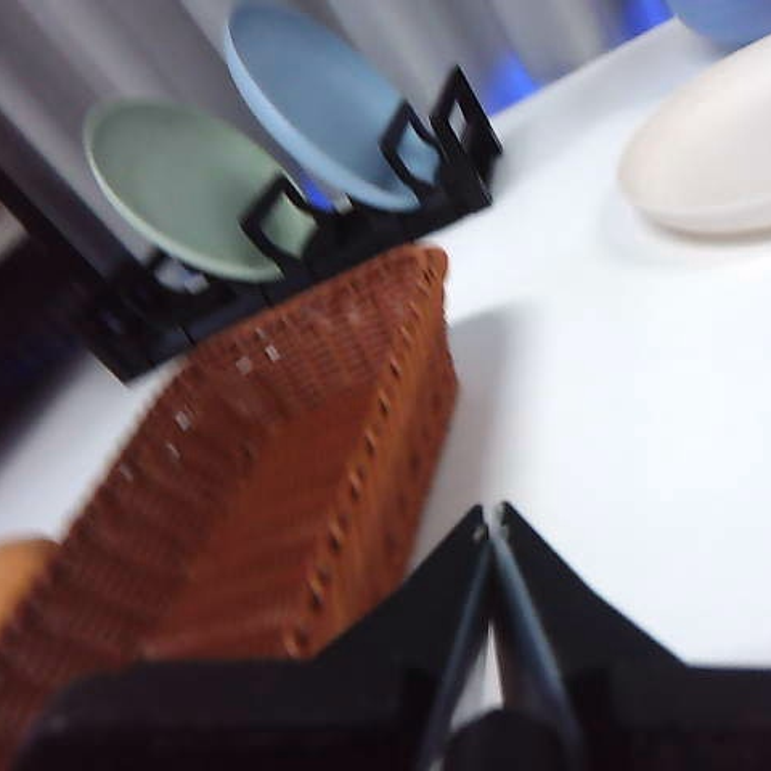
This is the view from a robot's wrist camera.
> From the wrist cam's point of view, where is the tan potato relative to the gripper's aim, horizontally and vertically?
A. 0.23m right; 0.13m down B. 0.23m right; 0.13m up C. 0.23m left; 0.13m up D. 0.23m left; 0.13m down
D. 0.23m left; 0.13m down
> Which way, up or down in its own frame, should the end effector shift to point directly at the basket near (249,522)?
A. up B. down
B. down
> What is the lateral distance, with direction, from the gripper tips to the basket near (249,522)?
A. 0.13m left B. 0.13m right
A. 0.13m left
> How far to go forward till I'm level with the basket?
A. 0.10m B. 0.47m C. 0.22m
C. 0.22m
